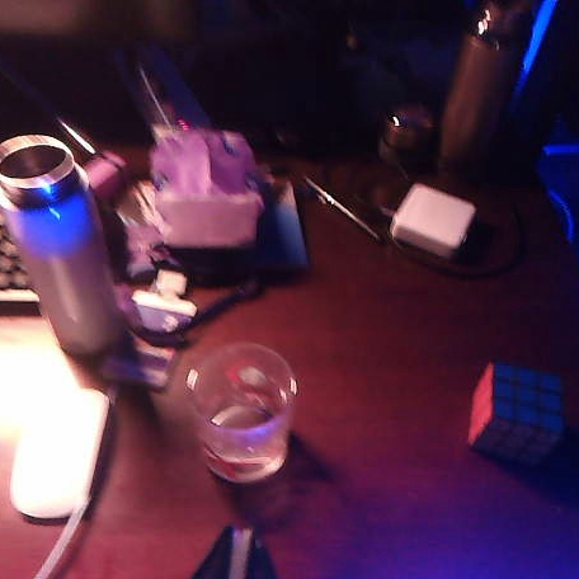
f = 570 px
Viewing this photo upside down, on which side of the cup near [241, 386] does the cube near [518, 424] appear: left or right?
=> left
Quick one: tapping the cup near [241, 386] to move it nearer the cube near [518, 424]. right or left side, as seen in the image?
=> left
